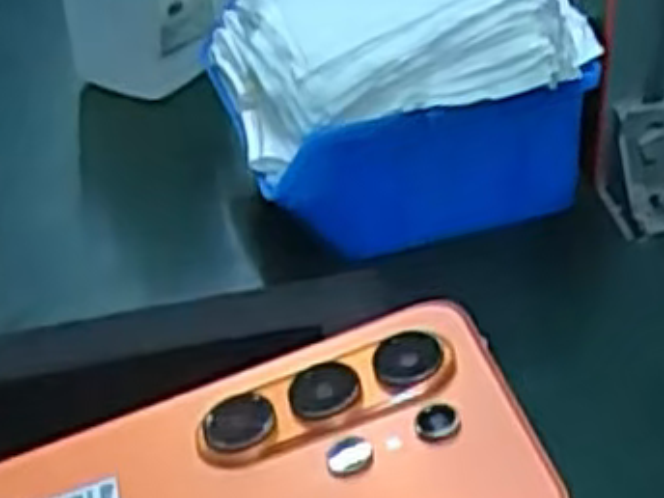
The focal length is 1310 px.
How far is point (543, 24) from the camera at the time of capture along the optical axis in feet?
1.518

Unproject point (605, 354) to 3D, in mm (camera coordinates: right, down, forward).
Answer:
(100, 38, 473)

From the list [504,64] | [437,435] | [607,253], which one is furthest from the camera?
[607,253]

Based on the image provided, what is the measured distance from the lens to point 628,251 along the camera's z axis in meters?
0.503

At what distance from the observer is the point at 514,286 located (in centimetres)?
51.9

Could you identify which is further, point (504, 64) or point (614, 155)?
point (614, 155)

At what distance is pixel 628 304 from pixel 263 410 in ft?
0.780

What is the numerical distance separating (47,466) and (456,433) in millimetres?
93

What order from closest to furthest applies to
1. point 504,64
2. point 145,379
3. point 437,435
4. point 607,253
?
point 437,435, point 145,379, point 504,64, point 607,253

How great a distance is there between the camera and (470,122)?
47.0 centimetres

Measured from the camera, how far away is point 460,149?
0.480 m

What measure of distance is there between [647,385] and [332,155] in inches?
5.39

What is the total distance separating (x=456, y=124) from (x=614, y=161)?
8.0 cm

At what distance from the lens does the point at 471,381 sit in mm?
283

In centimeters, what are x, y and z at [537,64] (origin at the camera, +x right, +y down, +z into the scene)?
(7.2, -6.5, 45.5)

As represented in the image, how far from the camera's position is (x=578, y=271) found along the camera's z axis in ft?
1.677

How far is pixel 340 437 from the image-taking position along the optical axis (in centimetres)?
27.9

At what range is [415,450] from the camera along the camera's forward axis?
273 millimetres

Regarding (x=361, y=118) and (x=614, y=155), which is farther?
(x=614, y=155)

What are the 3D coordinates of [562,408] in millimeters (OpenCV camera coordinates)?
(81, 56, 456)

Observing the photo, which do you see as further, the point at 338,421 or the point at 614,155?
the point at 614,155

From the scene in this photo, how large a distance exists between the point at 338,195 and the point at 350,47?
5.6cm
